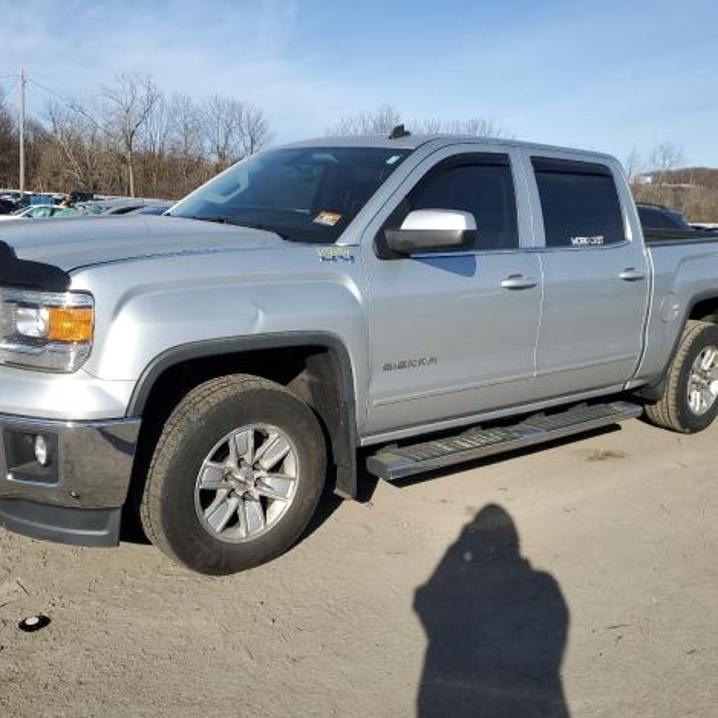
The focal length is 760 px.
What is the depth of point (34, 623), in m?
2.963
